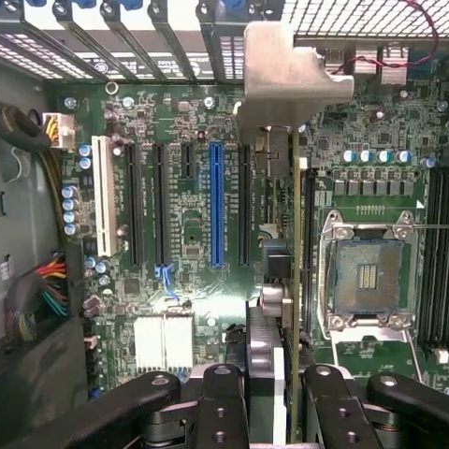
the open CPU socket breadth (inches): 3.0
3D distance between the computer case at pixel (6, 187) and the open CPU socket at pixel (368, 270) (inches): 10.0
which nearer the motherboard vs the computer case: computer case
